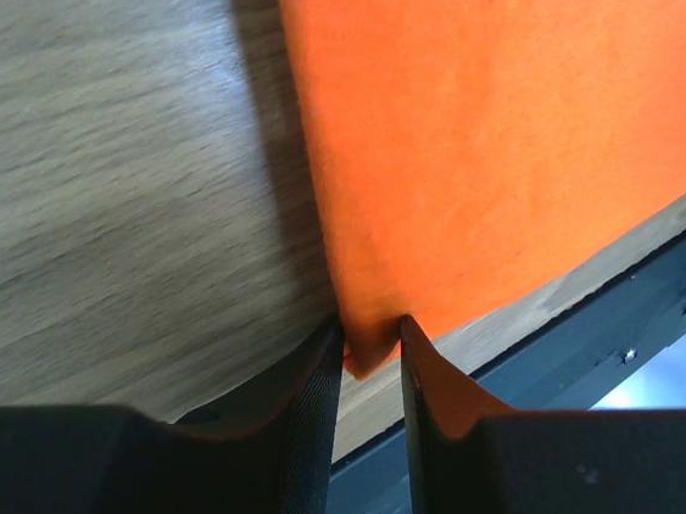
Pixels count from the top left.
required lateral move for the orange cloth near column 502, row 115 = Right
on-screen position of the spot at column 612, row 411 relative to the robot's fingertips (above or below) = Below
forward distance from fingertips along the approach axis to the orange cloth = 3 cm
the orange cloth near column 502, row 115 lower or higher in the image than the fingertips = Higher
